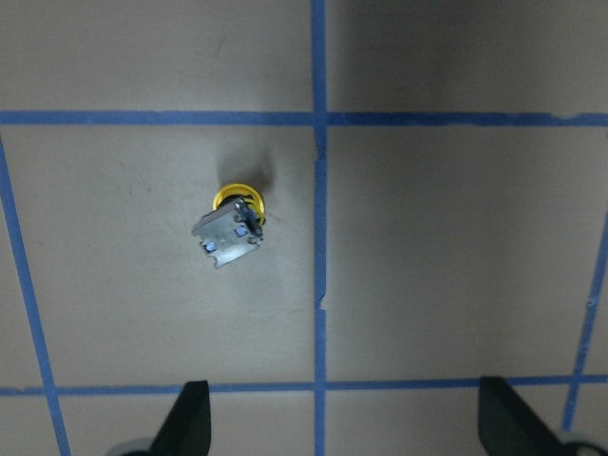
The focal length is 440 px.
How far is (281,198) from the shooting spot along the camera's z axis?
0.29 m

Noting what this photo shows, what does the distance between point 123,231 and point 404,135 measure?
0.19m

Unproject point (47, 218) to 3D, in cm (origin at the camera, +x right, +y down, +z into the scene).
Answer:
(-17.0, -0.7, 28.8)

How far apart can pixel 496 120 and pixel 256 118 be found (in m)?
0.15

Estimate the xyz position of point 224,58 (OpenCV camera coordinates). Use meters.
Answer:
(-0.049, -0.102, 0.262)

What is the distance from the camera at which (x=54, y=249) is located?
294mm

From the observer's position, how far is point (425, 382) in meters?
0.34

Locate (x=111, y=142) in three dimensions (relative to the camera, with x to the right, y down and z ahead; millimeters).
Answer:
(-122, -55, 275)

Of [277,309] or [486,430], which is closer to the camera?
[486,430]

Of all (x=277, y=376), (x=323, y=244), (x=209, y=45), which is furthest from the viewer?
(x=277, y=376)

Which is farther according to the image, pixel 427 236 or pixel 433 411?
pixel 433 411

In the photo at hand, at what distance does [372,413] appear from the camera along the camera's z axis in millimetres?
347

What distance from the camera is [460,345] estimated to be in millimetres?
328

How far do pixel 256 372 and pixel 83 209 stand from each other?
168mm

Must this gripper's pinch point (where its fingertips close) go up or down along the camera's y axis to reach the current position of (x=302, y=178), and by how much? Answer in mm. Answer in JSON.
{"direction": "up", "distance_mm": 91}

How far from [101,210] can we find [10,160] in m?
0.06

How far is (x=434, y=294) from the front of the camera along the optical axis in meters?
0.32

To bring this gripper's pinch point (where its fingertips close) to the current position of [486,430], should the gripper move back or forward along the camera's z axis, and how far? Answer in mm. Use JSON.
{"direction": "back", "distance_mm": 20}

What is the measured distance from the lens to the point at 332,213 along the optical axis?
11.57 inches

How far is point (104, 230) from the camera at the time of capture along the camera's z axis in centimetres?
29.3

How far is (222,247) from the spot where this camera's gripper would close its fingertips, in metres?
0.15

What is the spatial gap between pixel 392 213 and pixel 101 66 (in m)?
0.20

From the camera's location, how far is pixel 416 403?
34.5cm

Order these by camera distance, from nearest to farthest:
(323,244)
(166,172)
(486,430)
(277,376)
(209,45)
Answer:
(486,430) < (209,45) < (166,172) < (323,244) < (277,376)

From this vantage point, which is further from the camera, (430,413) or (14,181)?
(430,413)

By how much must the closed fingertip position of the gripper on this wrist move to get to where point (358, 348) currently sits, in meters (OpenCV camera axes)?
(0.026, 0.030, 0.166)

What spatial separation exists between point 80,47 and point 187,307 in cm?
17.8
